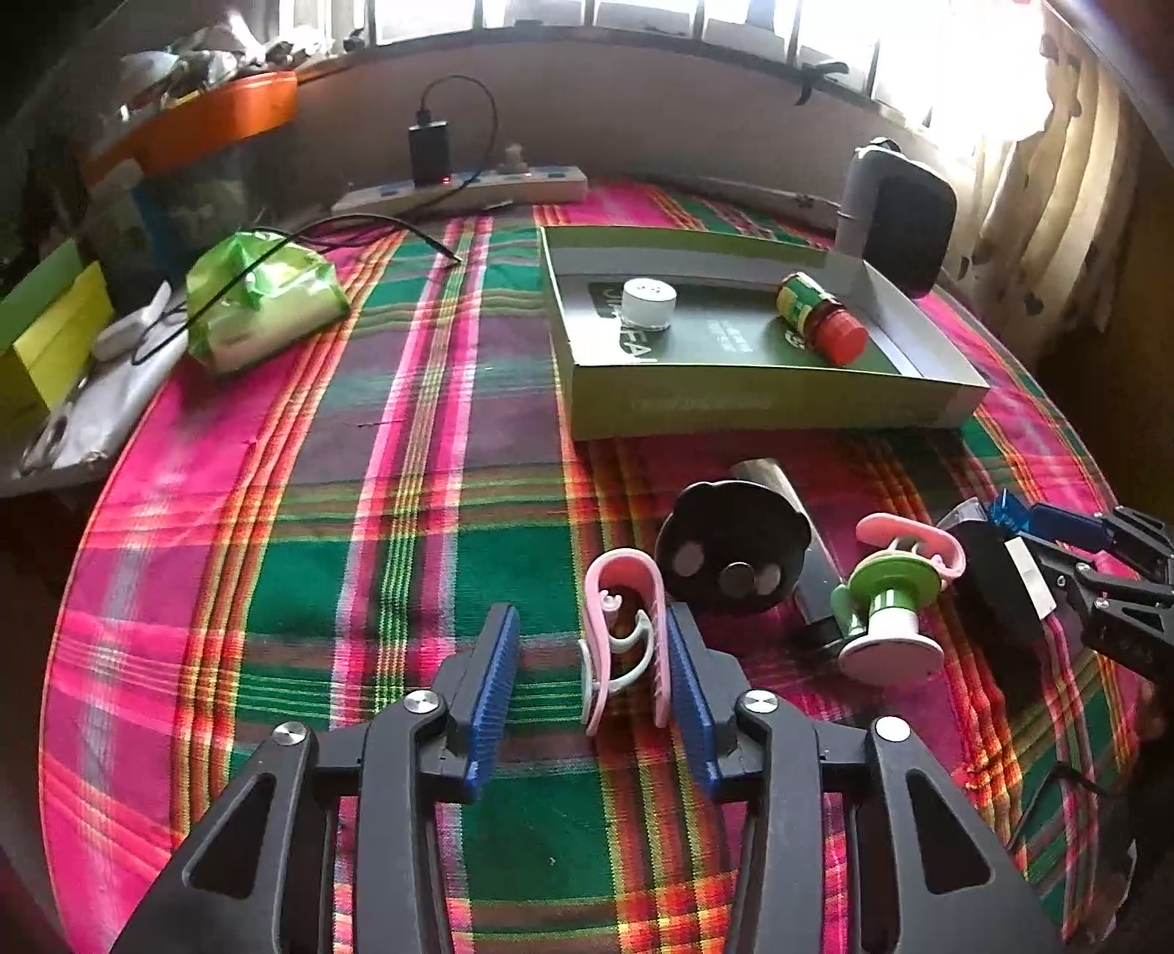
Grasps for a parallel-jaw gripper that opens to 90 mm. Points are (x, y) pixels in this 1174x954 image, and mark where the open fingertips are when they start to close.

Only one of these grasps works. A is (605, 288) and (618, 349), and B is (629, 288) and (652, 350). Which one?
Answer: B

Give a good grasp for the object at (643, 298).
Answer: [[600, 309], [690, 324]]

